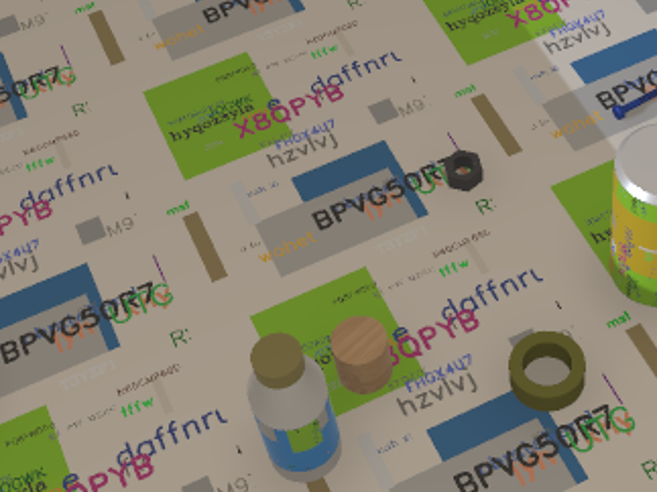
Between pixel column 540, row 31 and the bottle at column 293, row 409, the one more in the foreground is the bottle at column 293, row 409.
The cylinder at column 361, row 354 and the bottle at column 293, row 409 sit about 8.8 cm from each other.
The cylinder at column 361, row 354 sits 91.1 cm from the camera.
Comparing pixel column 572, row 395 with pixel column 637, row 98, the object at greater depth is pixel column 637, row 98.
